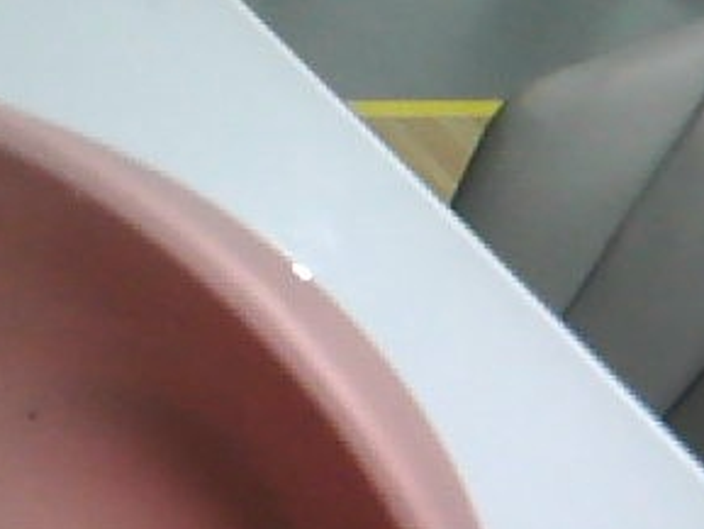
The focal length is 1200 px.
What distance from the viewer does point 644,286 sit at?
97.4 cm

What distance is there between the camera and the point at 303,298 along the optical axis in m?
0.105

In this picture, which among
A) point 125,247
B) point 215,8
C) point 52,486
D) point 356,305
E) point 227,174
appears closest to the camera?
point 125,247

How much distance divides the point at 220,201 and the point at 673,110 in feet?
1.393

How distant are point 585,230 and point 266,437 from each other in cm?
85.5

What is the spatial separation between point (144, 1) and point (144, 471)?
2.340 ft

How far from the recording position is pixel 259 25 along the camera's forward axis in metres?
0.864

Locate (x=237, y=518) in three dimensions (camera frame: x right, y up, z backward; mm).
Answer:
(-14, -30, -144)

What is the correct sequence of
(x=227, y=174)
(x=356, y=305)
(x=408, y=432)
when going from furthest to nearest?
(x=227, y=174) → (x=356, y=305) → (x=408, y=432)

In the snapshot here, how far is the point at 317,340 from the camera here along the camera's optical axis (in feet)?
0.318

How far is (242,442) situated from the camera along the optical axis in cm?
14.0

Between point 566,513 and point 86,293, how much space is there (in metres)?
0.483

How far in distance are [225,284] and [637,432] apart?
0.598 meters

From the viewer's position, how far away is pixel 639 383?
99.0 cm

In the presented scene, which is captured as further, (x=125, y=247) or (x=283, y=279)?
(x=125, y=247)

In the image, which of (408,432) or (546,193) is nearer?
(408,432)

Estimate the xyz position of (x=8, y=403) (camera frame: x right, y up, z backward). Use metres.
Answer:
(-0.041, -0.017, -0.151)

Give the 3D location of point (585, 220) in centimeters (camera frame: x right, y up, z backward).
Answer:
(19.0, 3.6, -96.3)

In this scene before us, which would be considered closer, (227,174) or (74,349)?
(74,349)

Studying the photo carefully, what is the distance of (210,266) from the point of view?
0.101 metres

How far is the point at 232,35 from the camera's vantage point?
0.837m

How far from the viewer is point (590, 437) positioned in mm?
646

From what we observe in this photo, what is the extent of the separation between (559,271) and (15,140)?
889 millimetres
